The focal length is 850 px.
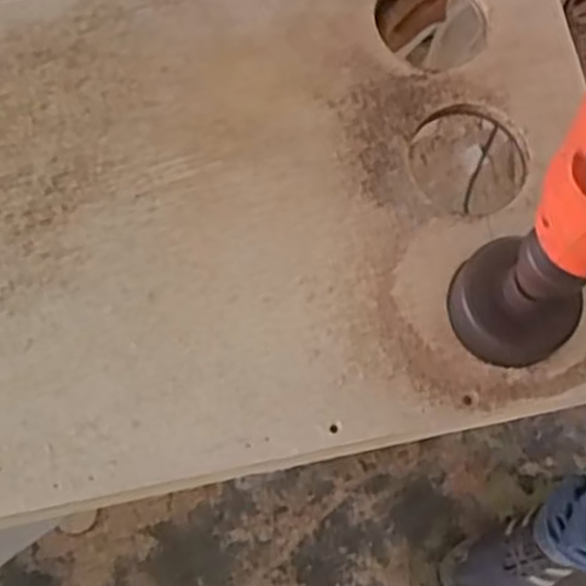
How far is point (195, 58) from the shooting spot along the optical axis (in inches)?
18.43

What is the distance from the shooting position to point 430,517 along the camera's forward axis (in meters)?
1.16

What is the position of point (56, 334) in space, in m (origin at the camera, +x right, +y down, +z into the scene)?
(-0.112, 0.021, 0.414)

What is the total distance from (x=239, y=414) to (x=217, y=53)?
0.19 meters

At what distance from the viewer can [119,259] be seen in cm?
42.8

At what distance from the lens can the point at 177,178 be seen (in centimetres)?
44.5

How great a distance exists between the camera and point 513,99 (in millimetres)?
469

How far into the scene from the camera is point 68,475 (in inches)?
15.38

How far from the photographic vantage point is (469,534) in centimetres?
114.7

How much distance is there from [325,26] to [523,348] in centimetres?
20.6

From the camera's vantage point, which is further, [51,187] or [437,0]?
[437,0]

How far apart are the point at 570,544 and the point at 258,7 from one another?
2.627ft

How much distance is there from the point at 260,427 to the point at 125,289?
0.310 feet

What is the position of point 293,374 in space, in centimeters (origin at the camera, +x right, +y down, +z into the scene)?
(0.0, 4.0, 41.4)

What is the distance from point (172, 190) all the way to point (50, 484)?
0.514ft

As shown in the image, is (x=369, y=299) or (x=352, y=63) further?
(x=352, y=63)

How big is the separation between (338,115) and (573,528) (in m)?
0.75

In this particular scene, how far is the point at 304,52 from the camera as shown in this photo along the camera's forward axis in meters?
0.47

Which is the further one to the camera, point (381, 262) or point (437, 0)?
point (437, 0)

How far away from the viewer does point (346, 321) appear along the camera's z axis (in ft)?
1.39

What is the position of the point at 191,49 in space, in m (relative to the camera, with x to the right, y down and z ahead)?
(-0.052, -0.126, 0.469)
